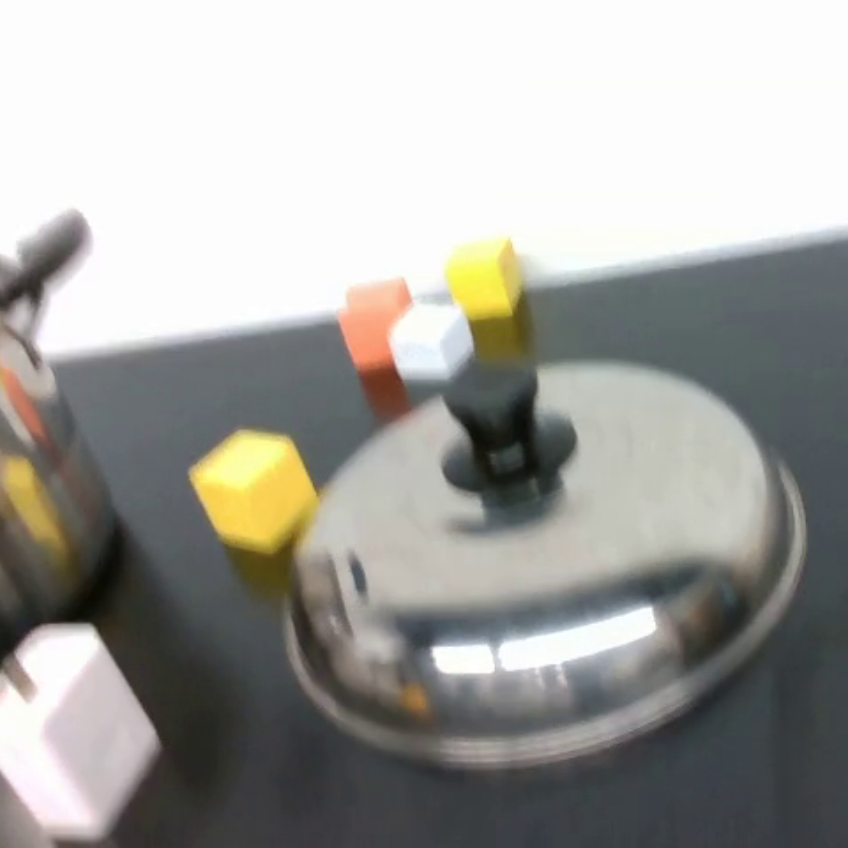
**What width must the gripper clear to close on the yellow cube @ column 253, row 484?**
4.9 centimetres

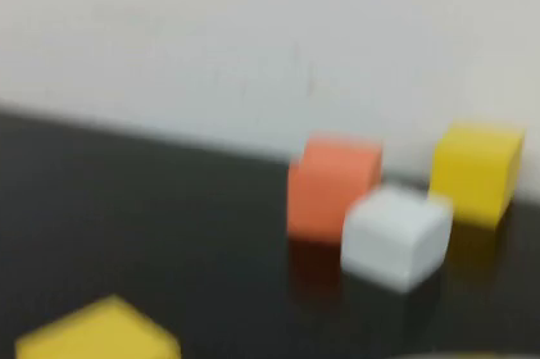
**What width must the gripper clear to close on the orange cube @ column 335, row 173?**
3.7 centimetres

